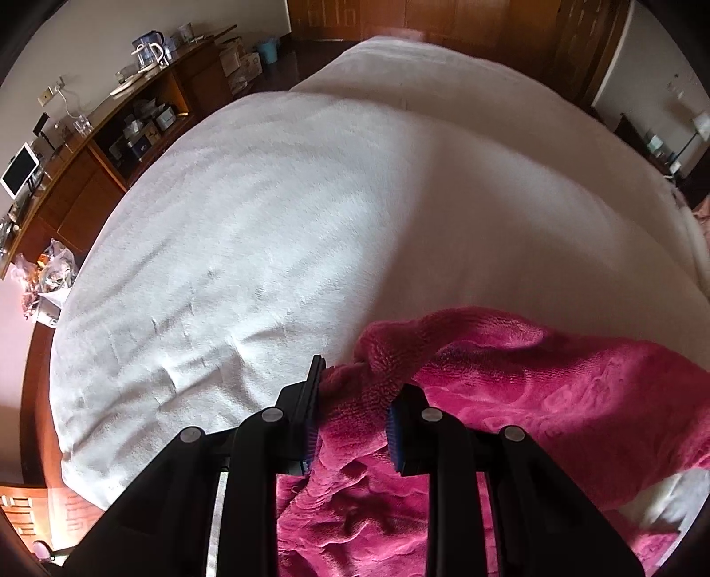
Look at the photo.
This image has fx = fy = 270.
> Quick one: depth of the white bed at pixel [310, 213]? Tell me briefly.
I'd say 0.286 meters.
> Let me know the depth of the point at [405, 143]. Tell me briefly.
Approximately 0.309 meters.
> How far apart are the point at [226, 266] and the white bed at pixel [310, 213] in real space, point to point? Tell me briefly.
~0.111 meters
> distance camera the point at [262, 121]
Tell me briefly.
0.336 meters or so.
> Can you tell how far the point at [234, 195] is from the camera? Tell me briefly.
The depth is 0.294 meters.
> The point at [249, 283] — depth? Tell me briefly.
Somewhere near 0.284 meters.
